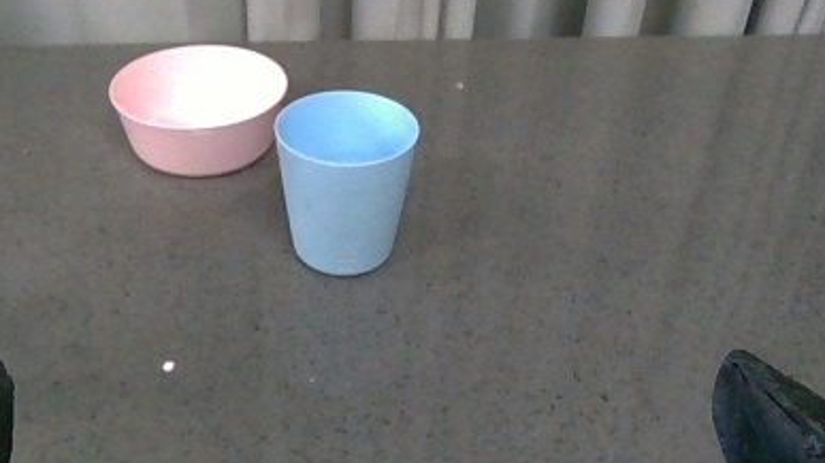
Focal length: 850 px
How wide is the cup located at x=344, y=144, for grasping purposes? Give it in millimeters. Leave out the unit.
66
